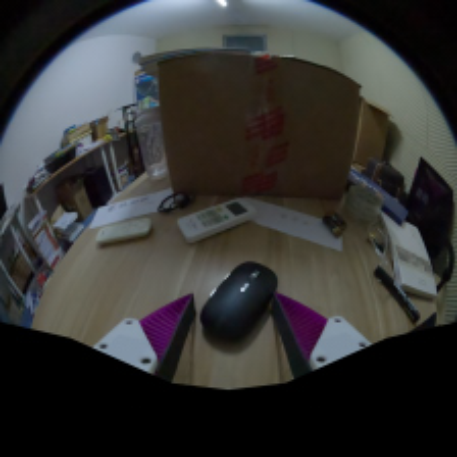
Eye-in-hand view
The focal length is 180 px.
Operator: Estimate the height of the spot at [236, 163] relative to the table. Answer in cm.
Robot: 7.7 centimeters
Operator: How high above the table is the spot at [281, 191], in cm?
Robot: 1.6 centimeters
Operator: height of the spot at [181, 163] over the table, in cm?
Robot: 8.0 centimeters
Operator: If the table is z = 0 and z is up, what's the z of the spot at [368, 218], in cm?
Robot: 1.5 centimeters
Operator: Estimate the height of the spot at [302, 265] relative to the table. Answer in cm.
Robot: 0.0 centimeters
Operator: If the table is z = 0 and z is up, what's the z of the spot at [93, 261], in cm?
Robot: 0.0 centimeters
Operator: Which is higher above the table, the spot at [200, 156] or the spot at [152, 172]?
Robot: The spot at [200, 156]
